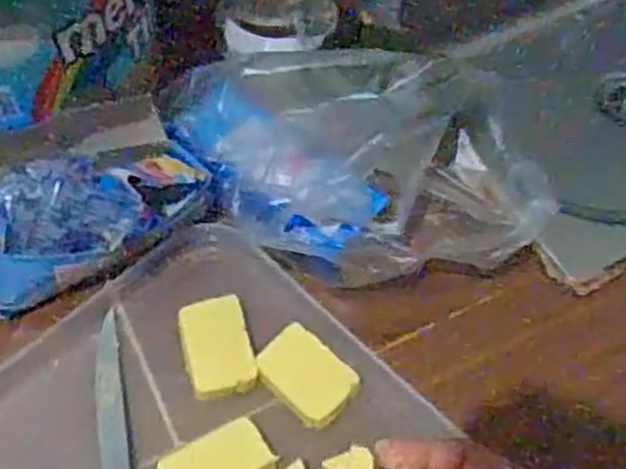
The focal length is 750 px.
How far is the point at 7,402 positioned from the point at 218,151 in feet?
0.757

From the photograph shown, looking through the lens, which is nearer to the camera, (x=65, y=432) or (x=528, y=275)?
(x=65, y=432)

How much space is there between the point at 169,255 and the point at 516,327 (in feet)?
0.881

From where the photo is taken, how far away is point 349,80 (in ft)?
1.879

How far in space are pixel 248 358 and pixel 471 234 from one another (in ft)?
0.654

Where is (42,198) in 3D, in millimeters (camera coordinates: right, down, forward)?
(-182, -24, 507)

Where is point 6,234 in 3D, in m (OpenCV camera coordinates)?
(-0.210, 0.000, 0.516)

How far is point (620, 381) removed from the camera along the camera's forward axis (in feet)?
1.758

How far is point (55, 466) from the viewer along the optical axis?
505 mm

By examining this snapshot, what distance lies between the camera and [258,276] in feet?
1.845

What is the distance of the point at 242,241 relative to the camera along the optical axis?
22.34 inches

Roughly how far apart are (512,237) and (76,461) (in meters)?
0.337

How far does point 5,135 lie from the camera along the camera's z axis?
0.518 meters

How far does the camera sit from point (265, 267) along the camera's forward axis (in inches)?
22.17

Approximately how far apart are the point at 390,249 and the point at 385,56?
6.30 inches

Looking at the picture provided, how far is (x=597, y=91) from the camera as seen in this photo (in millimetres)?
884

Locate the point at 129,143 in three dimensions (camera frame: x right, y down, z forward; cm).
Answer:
(-13.4, -6.6, 54.6)

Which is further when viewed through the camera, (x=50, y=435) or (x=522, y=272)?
(x=522, y=272)

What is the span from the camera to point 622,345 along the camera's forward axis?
0.548m

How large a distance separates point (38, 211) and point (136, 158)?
0.278ft

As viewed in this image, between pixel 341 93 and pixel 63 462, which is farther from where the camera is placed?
pixel 341 93
